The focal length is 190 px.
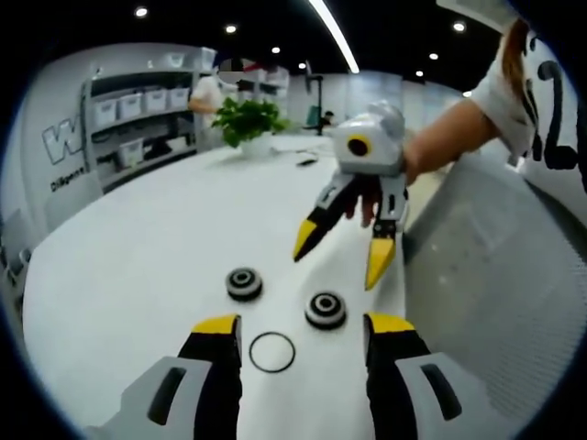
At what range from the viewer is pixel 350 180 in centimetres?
23.1

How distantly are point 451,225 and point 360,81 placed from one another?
17.767 feet

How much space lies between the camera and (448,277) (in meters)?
0.193

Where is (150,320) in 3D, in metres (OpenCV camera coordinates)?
(-0.176, 0.112, 0.160)

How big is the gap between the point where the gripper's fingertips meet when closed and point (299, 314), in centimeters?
8.4

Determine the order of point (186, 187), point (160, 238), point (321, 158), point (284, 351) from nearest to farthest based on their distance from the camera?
point (284, 351) < point (160, 238) < point (186, 187) < point (321, 158)

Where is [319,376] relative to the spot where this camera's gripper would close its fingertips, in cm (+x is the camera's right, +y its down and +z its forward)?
(1.4, 7.2, 1.7)

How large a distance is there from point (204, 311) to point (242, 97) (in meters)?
3.743

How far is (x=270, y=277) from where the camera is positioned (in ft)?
0.784

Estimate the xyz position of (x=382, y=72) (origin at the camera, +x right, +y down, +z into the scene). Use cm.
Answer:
(215.8, -397.9, 356.3)

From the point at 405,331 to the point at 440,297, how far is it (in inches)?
6.84

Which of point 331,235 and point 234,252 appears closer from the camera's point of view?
point 234,252

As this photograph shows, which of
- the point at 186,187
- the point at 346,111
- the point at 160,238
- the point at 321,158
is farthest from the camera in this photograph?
the point at 346,111

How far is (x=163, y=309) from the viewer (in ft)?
0.583

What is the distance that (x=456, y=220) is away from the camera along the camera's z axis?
0.219 m

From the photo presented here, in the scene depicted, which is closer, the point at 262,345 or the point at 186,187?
the point at 262,345

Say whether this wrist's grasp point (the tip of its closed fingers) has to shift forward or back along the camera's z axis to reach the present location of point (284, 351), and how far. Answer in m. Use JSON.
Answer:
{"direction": "forward", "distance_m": 0.039}

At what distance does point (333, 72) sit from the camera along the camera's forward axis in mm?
3975

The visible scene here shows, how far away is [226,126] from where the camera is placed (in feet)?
2.463

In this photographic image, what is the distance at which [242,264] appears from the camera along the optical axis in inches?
10.14

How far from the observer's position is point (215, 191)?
0.508 metres

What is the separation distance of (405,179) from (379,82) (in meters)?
5.426

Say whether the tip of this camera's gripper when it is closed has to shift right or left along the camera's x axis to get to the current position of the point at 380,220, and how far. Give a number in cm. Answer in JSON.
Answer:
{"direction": "right", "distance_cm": 7.8}

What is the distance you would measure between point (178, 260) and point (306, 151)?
891mm

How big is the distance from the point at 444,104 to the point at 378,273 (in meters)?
5.760

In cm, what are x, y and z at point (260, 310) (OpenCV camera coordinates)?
(-4.2, 9.1, 19.5)

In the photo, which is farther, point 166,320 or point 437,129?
point 437,129
